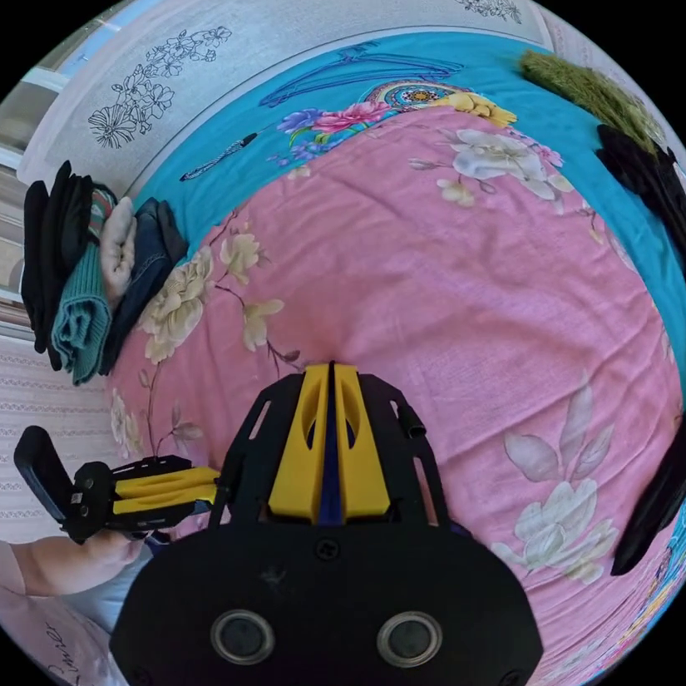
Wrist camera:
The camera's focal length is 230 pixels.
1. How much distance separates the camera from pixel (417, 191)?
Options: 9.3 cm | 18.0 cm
18.0 cm
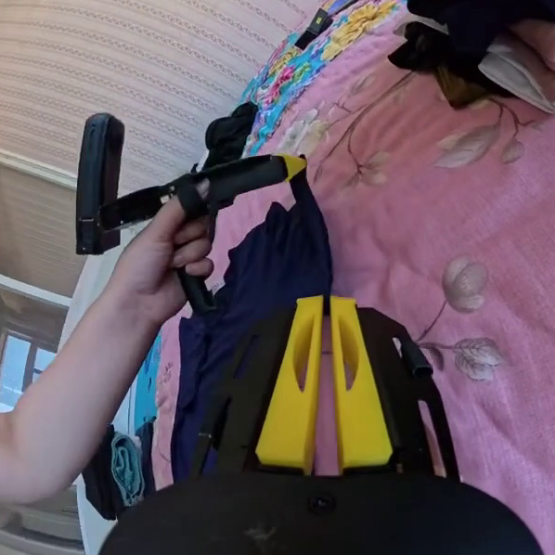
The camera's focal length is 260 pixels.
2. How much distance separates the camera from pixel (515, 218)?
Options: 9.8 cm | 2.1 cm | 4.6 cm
9.8 cm
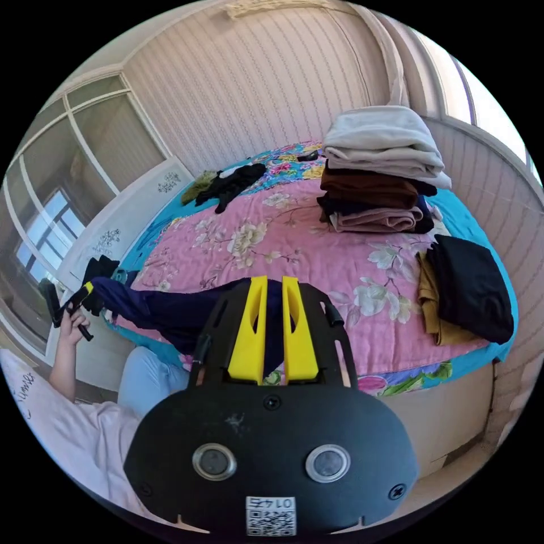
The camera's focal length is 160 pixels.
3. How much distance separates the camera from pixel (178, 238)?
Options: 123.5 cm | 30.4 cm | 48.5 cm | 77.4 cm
77.4 cm
